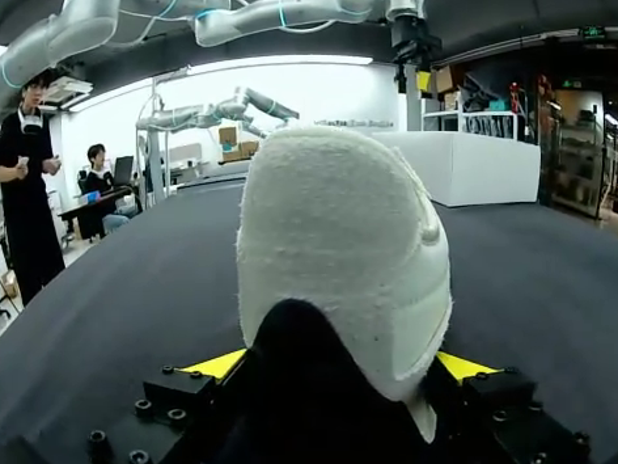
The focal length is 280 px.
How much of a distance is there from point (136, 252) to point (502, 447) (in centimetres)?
43.7

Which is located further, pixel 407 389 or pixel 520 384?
pixel 407 389

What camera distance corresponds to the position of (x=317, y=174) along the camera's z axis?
0.073m

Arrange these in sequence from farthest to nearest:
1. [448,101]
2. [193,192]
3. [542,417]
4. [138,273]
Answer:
1. [448,101]
2. [193,192]
3. [138,273]
4. [542,417]

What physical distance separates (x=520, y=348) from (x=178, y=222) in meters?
0.544

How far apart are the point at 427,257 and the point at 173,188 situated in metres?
2.837

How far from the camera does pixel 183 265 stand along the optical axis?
0.958 feet

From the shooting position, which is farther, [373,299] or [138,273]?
[138,273]

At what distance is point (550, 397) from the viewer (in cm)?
8.1

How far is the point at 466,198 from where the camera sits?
459 mm

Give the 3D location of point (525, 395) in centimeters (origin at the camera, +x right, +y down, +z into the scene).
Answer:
(6.4, 4.8, 5.2)

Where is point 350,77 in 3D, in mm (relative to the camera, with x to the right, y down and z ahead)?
(660, -2780, 4359)

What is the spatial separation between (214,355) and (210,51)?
17.346 feet

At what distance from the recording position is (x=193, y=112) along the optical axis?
159.2 cm

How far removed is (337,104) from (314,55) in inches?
39.44

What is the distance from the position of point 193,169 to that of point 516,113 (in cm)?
457.7

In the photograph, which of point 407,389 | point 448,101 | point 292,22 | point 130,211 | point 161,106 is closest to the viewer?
point 407,389

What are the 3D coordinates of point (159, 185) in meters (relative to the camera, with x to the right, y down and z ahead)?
(-1.186, -0.381, 1.923)

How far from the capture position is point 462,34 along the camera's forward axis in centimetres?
296.7

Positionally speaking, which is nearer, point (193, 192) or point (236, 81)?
point (193, 192)

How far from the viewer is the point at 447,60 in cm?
393.7

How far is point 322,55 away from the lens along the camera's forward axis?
412.7 cm

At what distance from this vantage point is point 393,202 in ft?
0.239
